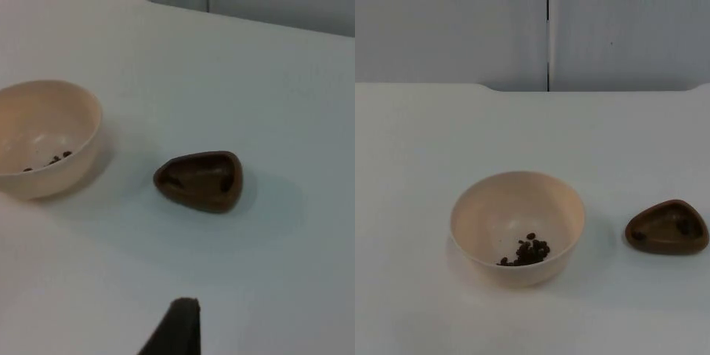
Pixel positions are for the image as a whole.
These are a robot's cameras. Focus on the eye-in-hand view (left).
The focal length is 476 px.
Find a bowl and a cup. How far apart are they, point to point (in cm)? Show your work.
Bowl: at (17, 128), depth ≈ 54.6 cm
Cup: at (205, 199), depth ≈ 48.2 cm
Offset in the image plane ≈ 22.8 cm
Depth offset = 54.6 − 48.2 = 6.4 cm
Straight-line distance = √(offset in the image plane² + depth offset²) = √(22.8² + 6.4²) = 23.7 cm
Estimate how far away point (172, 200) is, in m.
0.507
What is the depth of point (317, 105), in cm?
60.6
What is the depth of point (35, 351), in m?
0.403
